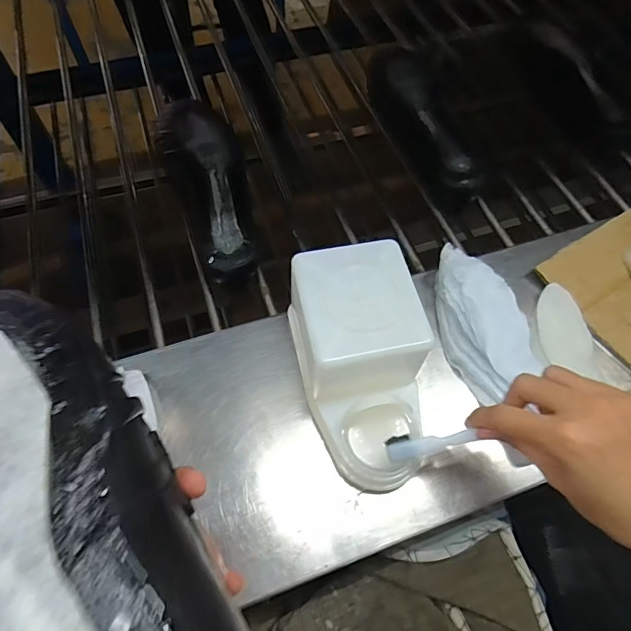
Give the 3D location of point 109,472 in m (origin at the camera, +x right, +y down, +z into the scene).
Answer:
(-0.080, 0.061, 0.172)

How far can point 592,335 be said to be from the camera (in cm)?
46.5

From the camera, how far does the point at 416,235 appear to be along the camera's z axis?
0.92 m

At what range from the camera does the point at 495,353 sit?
420 millimetres

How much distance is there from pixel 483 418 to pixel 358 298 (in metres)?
0.13

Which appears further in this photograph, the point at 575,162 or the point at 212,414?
the point at 575,162

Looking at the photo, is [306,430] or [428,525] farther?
[306,430]

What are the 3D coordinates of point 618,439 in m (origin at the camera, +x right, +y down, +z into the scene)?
(0.182, 0.074, 0.265)

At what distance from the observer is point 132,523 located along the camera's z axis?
167 millimetres

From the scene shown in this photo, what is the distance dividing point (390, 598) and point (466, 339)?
0.921ft

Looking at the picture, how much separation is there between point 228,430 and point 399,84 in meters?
0.52

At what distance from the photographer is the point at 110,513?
0.539 ft

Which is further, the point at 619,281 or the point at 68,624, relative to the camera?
the point at 619,281

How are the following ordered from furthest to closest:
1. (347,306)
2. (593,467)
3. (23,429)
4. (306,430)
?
(306,430) → (347,306) → (593,467) → (23,429)

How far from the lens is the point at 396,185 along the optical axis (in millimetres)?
910

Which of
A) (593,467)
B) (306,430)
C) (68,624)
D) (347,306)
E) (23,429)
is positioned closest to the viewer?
(68,624)

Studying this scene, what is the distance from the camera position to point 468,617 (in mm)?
434

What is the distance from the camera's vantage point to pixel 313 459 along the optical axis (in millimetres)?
395

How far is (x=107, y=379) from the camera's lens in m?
0.20

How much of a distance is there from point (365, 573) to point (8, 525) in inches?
16.72

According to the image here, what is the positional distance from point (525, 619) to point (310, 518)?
0.870 feet

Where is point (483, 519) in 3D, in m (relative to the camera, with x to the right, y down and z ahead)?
(0.180, 0.220, 0.476)

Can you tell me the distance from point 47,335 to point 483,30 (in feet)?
2.84
